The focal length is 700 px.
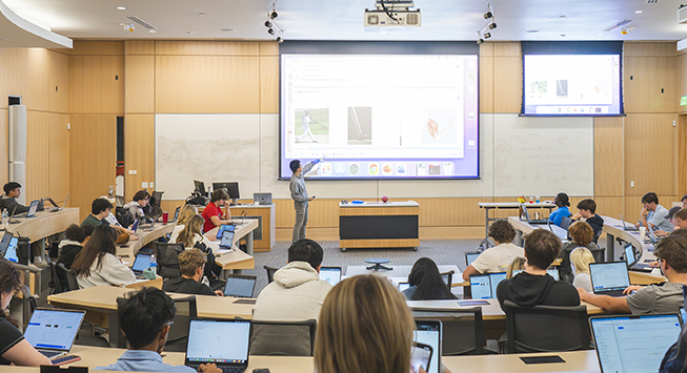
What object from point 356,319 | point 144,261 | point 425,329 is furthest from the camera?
point 144,261

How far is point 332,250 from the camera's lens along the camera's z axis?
12.7 m

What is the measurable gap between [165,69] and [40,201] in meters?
4.08

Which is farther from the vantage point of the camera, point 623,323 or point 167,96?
point 167,96

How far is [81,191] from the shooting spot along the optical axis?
14.8 meters

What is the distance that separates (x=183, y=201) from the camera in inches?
558

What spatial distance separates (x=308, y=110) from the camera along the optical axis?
14015 mm

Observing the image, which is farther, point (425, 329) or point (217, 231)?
point (217, 231)

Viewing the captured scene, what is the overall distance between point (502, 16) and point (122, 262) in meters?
7.56

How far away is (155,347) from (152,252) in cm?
544

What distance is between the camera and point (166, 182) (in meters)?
14.1

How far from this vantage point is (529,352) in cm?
388

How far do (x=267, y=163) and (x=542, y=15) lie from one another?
5953mm

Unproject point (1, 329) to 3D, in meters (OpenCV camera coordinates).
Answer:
(-1.49, 0.63, 3.09)

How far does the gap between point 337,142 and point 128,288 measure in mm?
8786

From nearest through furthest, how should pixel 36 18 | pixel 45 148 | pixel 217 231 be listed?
1. pixel 217 231
2. pixel 36 18
3. pixel 45 148

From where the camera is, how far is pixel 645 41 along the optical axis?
46.8 ft

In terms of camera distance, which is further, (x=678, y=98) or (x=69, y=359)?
(x=678, y=98)

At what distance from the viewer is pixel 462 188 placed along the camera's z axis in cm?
1412

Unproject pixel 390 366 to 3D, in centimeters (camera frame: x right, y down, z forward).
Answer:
(10, 40, 152)

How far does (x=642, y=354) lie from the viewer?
2.66 m

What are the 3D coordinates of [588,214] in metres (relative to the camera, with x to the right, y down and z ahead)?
(3.13, 0.36, 8.80)

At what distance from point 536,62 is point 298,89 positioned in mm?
4804
